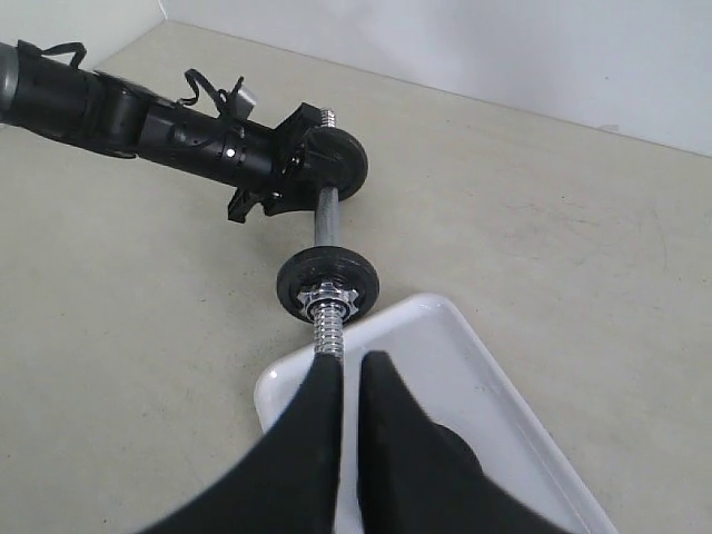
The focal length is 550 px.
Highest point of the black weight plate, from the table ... 10 centimetres
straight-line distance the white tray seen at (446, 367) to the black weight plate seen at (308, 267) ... 15 centimetres
